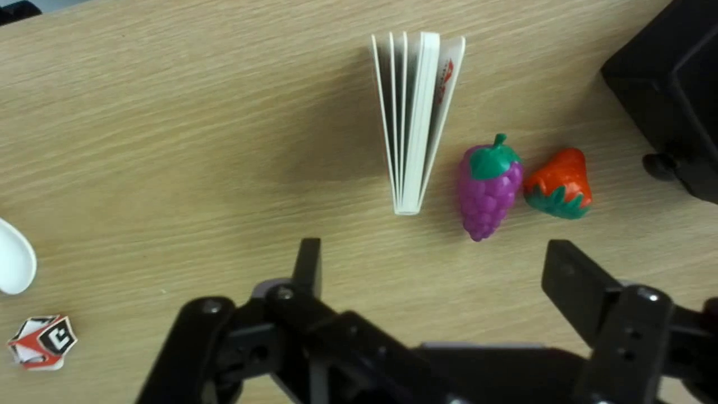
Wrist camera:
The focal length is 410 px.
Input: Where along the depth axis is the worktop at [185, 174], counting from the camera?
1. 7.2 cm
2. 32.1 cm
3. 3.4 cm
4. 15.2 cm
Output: 2.
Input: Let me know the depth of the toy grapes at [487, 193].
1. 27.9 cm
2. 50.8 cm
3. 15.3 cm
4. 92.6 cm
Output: 1.
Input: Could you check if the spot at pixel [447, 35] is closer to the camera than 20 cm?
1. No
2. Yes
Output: 1.
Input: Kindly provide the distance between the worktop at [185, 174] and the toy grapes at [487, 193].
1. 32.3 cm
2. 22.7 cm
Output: 2.
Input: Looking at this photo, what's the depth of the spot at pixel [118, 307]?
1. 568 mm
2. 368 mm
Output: 2.
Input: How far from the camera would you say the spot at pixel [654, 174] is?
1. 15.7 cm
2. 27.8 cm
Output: 2.
